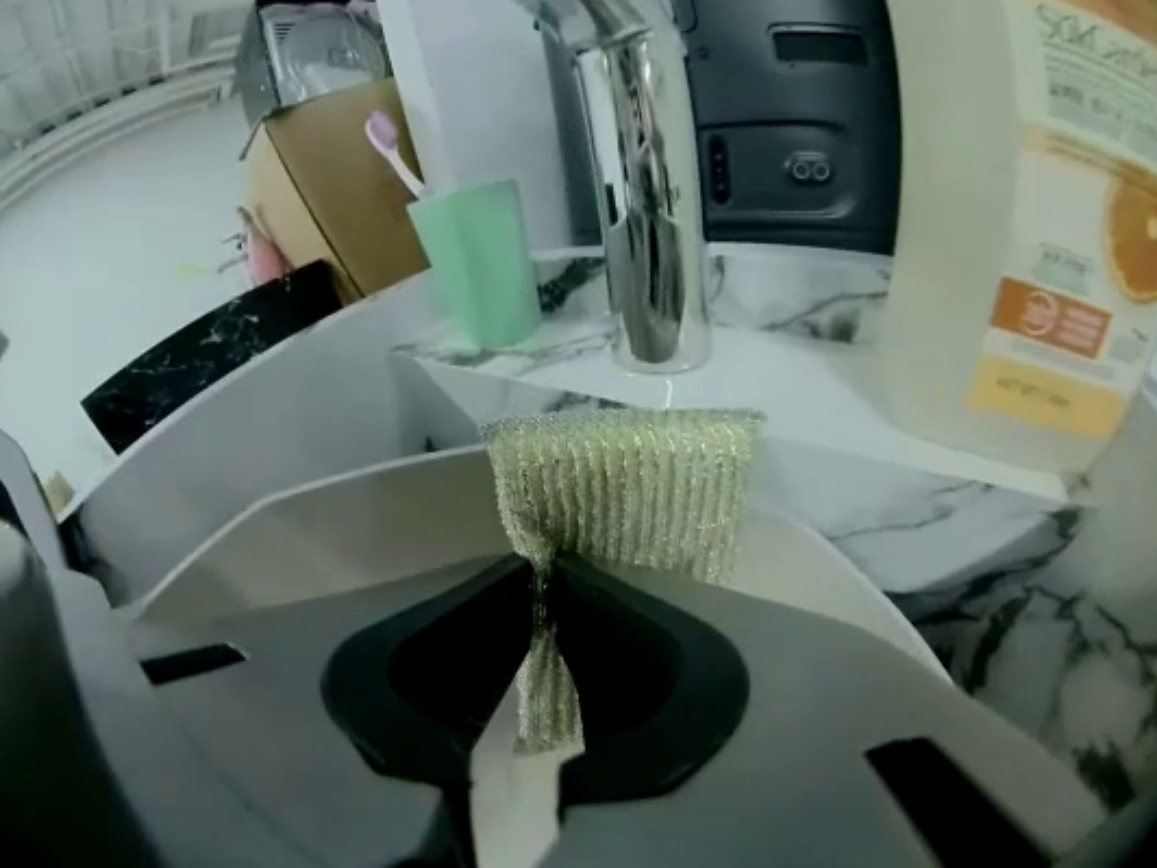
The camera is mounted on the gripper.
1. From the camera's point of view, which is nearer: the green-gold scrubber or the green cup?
green-gold scrubber
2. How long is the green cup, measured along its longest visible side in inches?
3.6
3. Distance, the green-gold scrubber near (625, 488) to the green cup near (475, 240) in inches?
5.8
